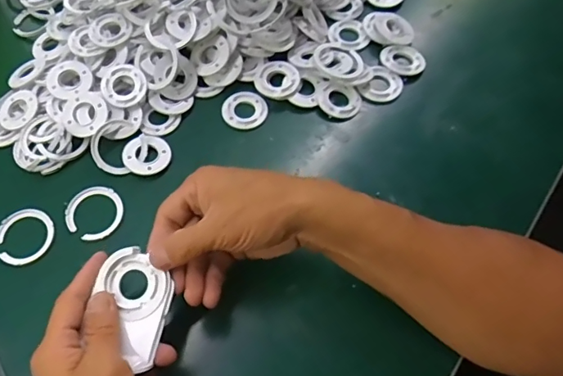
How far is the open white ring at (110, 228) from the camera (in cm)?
43.7
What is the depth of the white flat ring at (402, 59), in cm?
49.8
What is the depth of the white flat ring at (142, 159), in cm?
45.9
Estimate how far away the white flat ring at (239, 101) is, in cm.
48.3
